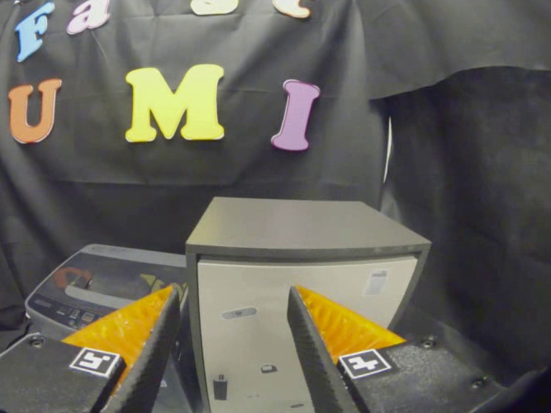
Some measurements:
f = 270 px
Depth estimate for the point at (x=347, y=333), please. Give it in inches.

About 4.1 in.

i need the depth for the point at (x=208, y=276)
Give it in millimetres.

About 374 mm.

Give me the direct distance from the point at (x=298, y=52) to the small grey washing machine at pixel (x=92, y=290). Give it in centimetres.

About 109.7 cm.

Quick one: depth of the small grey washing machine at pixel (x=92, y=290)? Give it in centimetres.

About 51.6 cm.

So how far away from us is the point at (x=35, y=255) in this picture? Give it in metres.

About 0.867 m.

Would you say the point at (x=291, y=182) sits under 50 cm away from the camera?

Nope.

